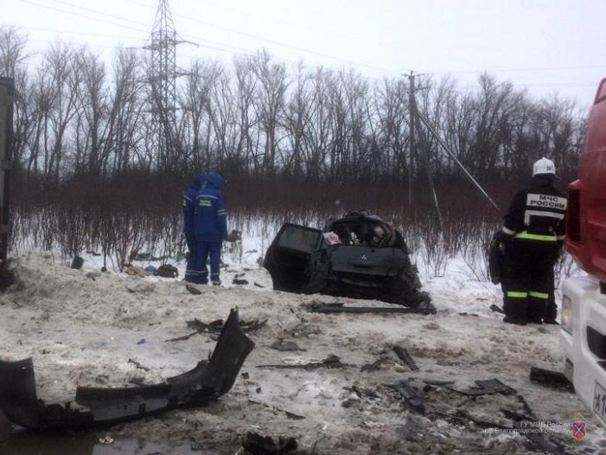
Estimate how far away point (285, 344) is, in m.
6.875
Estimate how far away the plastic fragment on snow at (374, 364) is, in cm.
615.2
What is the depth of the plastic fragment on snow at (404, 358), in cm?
641.4
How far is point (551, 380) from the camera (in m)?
5.645
